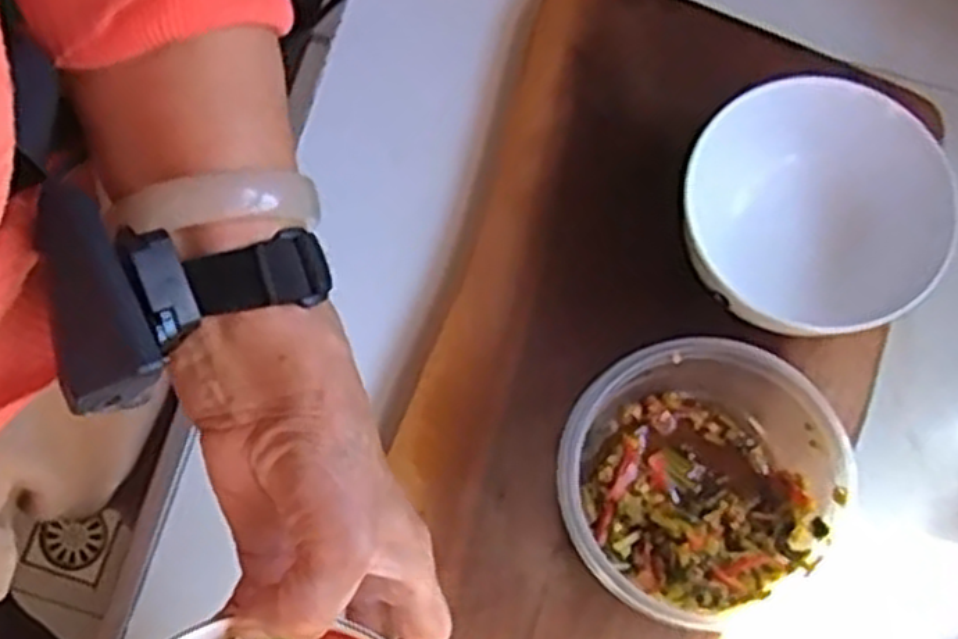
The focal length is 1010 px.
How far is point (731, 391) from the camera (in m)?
0.465
